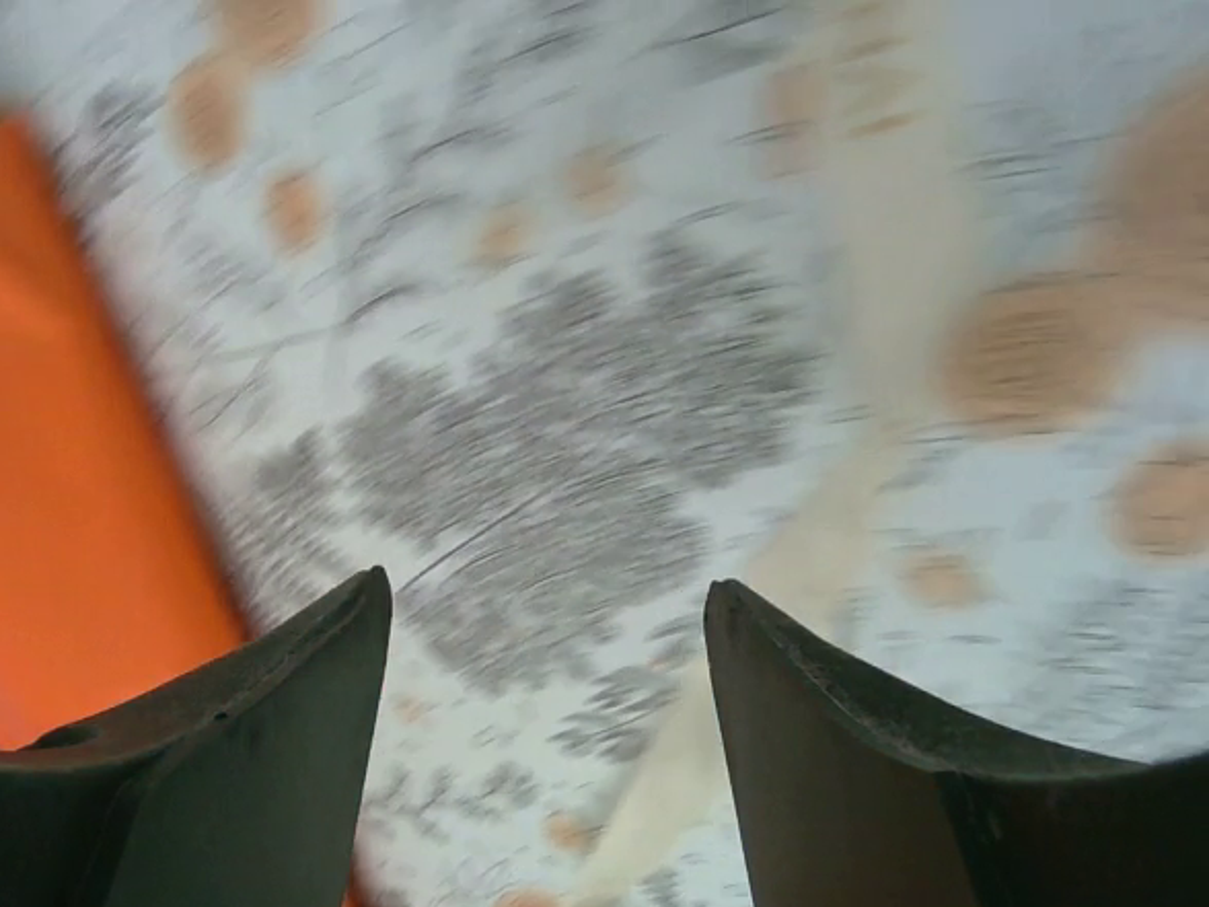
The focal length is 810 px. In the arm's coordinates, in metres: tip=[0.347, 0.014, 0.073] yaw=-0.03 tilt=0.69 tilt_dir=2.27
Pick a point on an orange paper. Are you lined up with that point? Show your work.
Orange paper: pixel (60, 587)
Going straight down, the gripper lands at: (672, 487)
Offset right in the image ~ -0.200 m
Offset up in the image ~ -0.059 m
Image right, in the arm's axes = (cos(yaw), sin(yaw)) = (cos(-0.03), sin(-0.03)) = (1.000, -0.030)
Image up, in the arm's axes = (-sin(yaw), cos(yaw)) = (0.030, 1.000)
Move = offset right * image right + offset up * image up = -0.200 * (1.000, -0.030) + (-0.059) * (0.030, 1.000) = (-0.202, -0.053) m
New position = tip + move = (0.347, 0.014) + (-0.202, -0.053) = (0.145, -0.039) m
Length of the move = sqrt((-0.202)**2 + (-0.053)**2) = 0.209 m
Lined up (within 0.02 m)? 0.209 >= 0.02, so no
